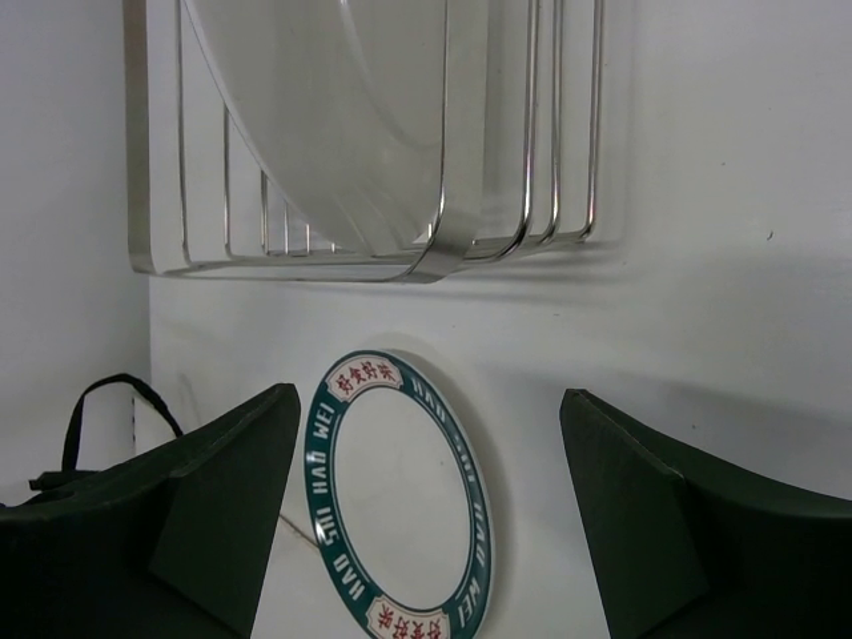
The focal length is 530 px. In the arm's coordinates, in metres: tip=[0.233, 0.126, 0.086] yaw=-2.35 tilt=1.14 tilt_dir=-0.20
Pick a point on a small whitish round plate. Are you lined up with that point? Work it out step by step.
Small whitish round plate: pixel (397, 498)
Going straight down, the gripper lands at: (607, 379)
Gap right in the picture: about -0.139 m
Gap up in the picture: about -0.081 m
Picture right, in the arm's axes = (cos(yaw), sin(yaw)) = (cos(-2.35), sin(-2.35)) = (-0.703, -0.711)
Picture up, in the arm's axes = (-sin(yaw), cos(yaw)) = (0.711, -0.703)
Move = gap right * picture right + gap up * picture up = -0.139 * (-0.703, -0.711) + (-0.081) * (0.711, -0.703) = (0.040, 0.156) m
Target = tip + move = (0.233, 0.126) + (0.040, 0.156) = (0.273, 0.282) m
Length of the move = sqrt(0.040^2 + 0.156^2) = 0.161 m
Lined up (within 0.02 m)? 0.161 >= 0.02, so no
